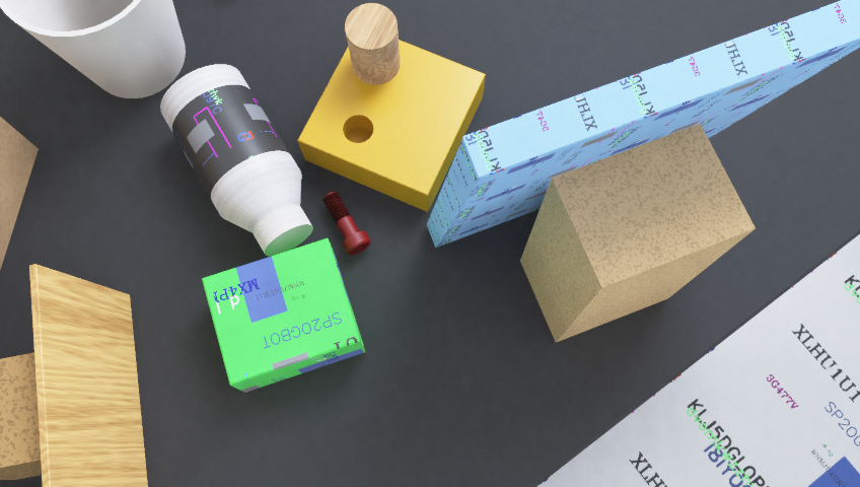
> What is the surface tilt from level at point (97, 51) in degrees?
82°
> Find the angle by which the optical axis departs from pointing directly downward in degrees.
17°
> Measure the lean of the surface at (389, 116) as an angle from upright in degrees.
90°
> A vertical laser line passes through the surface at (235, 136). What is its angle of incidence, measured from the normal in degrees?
9°
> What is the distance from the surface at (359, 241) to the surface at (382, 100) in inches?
3.2 inches
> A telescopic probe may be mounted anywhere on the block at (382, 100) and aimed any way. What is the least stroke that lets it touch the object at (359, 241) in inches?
0.5 inches
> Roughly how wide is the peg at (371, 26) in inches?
1.1 inches
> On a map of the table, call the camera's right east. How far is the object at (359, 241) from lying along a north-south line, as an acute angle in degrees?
29°
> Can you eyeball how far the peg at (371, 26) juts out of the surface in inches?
1.6 inches
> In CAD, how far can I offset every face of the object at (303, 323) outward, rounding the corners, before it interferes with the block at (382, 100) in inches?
1.8 inches
